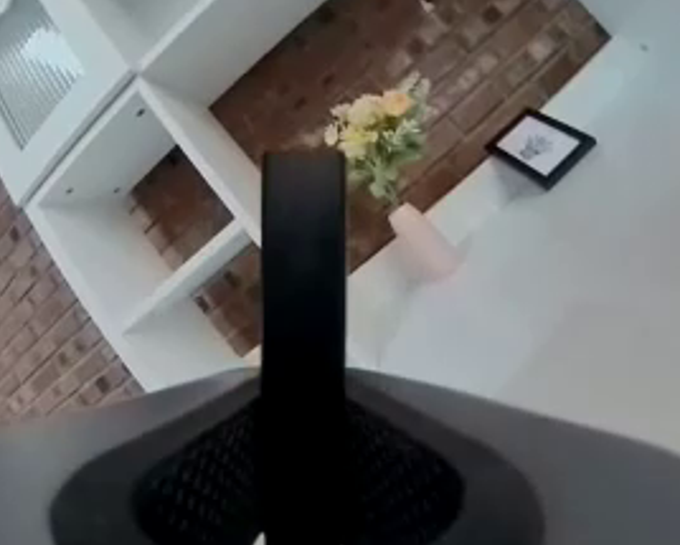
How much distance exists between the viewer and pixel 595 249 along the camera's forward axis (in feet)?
1.107

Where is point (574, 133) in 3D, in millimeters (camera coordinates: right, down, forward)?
(371, -200, 526)

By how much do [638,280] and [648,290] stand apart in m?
0.017

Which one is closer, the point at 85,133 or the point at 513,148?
the point at 85,133

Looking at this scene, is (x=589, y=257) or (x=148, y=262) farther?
(x=148, y=262)

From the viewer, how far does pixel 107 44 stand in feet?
1.327

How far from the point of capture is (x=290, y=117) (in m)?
0.721

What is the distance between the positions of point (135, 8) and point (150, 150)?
1.127 feet

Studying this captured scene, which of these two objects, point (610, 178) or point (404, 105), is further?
point (404, 105)

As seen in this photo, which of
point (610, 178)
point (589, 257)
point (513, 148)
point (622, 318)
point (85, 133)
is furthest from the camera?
point (513, 148)

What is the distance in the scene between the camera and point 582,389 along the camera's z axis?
0.233 m

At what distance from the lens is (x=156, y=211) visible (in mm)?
782

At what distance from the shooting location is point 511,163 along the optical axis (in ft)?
1.907

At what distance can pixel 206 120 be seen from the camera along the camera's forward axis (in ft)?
1.945

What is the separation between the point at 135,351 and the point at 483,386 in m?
0.456

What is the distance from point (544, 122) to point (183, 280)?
24.04 inches

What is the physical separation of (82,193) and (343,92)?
0.525 m

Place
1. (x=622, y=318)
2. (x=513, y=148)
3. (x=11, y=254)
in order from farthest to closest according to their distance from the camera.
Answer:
(x=11, y=254) → (x=513, y=148) → (x=622, y=318)

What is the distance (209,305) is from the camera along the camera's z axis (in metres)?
0.823

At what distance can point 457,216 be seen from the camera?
0.649 meters

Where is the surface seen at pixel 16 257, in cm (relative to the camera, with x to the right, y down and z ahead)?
(-87.0, 0.0, 85.2)

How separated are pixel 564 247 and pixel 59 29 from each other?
28.82 inches

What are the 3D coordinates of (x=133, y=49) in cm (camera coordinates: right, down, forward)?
(-31.7, -33.0, 46.9)
